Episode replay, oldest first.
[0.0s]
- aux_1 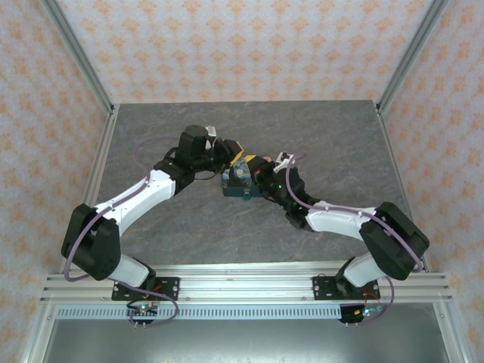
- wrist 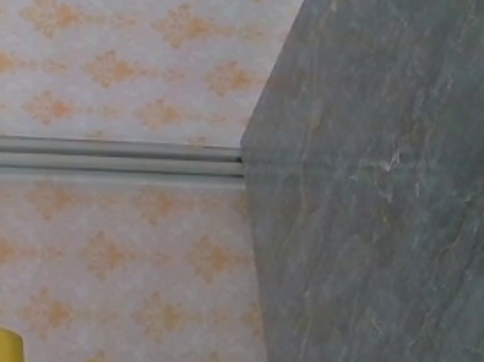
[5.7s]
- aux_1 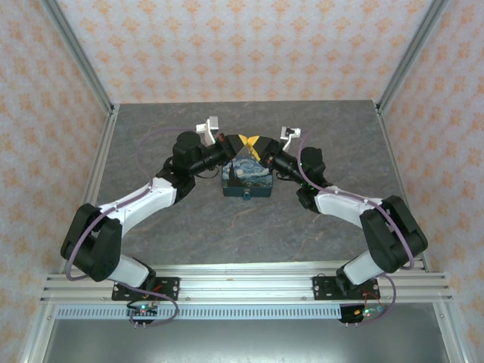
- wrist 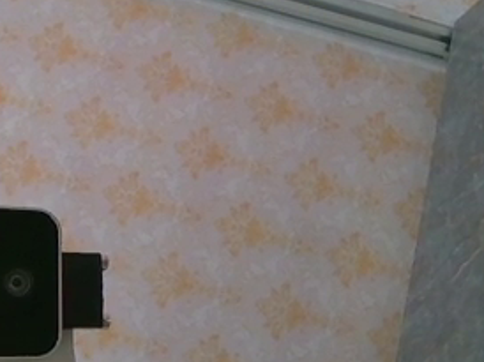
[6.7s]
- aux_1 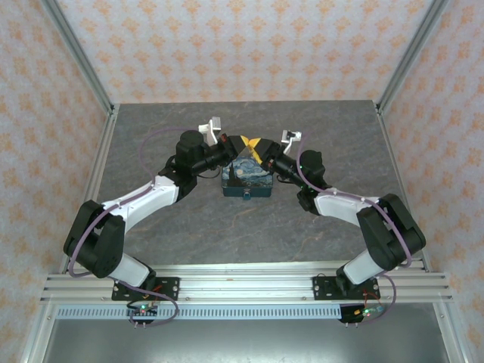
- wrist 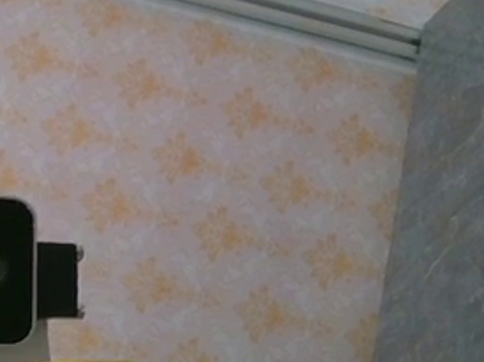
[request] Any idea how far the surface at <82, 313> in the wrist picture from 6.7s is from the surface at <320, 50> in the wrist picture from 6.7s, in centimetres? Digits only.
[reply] 40.0
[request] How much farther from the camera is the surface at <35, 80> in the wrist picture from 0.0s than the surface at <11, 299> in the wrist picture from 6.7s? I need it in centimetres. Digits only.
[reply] 52.6
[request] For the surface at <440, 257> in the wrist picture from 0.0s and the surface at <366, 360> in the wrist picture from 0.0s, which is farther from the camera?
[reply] surface at <366, 360> in the wrist picture from 0.0s
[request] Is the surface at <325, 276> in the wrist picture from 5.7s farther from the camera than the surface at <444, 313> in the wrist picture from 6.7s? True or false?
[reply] true
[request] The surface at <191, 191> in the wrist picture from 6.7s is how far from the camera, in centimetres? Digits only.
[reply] 75.2
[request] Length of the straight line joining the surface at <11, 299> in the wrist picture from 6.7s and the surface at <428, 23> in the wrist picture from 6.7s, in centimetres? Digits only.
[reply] 65.8
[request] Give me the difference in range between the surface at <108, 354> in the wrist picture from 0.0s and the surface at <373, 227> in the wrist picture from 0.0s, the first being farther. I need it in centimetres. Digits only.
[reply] 23.8
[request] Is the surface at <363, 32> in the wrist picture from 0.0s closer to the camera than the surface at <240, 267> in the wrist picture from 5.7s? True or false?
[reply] true
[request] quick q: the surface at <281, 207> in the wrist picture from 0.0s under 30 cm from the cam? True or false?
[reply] false
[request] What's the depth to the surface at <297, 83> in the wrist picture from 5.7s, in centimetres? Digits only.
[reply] 79.4
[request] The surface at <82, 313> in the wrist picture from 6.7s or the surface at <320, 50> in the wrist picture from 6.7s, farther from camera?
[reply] surface at <320, 50> in the wrist picture from 6.7s
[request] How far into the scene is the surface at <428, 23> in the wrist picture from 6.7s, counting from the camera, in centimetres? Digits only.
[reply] 75.7
